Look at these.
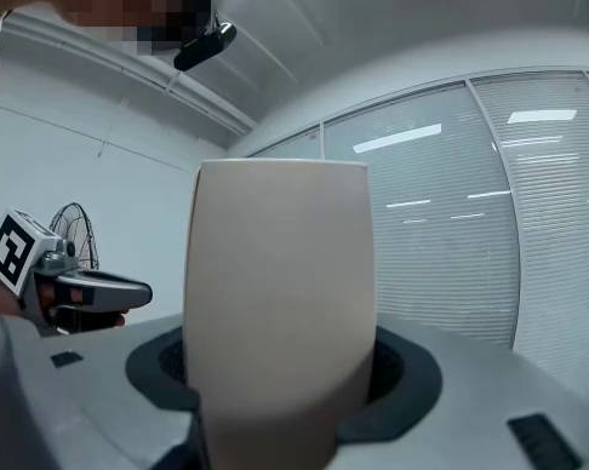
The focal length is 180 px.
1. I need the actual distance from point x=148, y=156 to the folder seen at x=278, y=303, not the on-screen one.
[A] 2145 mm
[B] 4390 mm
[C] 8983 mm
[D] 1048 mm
[A]
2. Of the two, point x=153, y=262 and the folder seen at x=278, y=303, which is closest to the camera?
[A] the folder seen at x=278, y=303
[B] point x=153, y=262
[A]
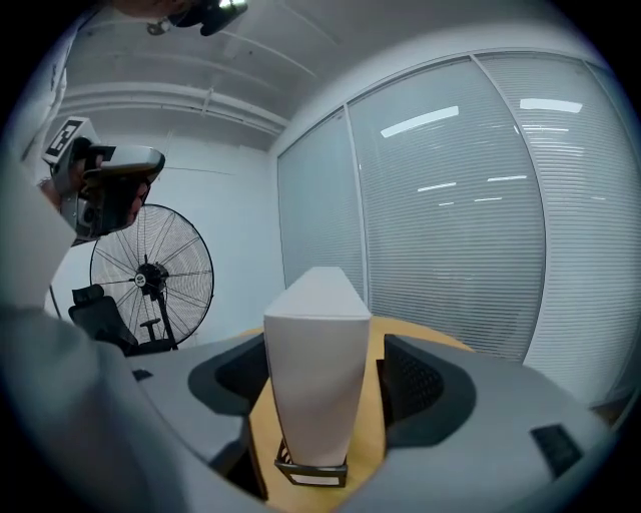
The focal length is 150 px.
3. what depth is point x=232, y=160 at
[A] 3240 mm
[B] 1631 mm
[B]
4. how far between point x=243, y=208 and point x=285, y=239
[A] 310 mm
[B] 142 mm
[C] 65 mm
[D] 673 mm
[D]
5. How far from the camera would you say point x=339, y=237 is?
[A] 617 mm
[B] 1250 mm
[B]
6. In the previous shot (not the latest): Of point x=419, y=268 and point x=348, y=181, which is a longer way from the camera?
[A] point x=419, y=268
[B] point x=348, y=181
[A]
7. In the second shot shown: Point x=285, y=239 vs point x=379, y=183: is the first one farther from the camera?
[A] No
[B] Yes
[B]
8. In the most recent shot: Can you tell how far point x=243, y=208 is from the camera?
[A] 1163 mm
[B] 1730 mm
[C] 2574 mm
[B]
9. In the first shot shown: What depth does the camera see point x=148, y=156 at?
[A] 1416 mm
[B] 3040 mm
[A]
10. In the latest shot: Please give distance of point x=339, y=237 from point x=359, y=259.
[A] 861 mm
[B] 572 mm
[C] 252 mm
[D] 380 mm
[C]
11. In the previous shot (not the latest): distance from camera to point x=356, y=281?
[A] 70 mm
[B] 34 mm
[A]
